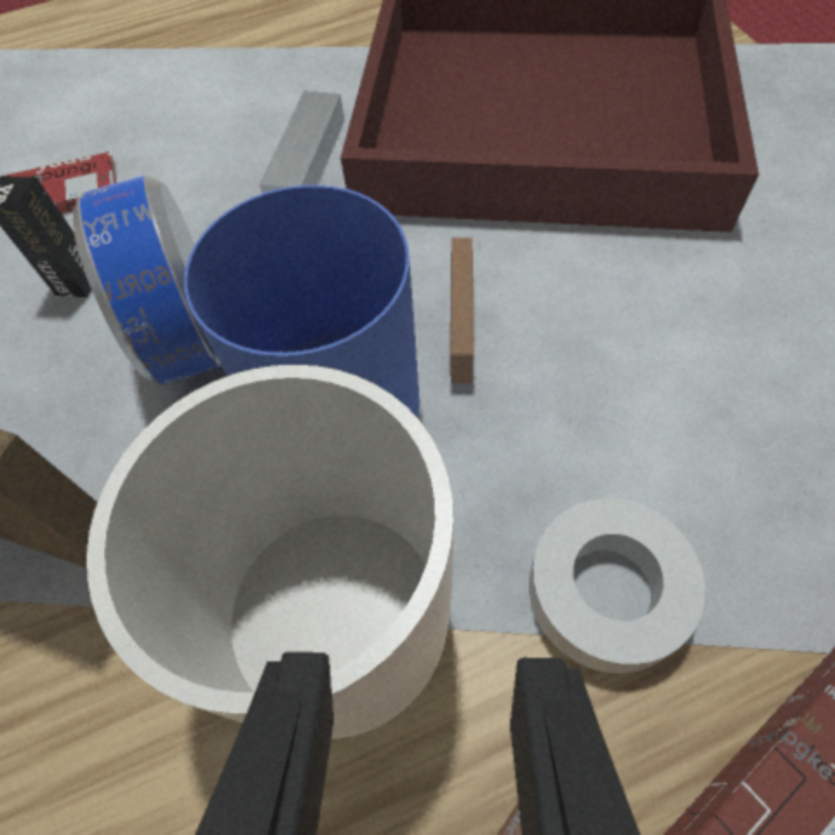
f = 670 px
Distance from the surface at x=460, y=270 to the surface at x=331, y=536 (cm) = 13.5 cm
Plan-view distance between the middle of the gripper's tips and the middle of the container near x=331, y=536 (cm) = 6.3 cm
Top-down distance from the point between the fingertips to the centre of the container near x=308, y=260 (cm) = 15.0 cm
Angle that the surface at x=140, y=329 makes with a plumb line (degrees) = 23°
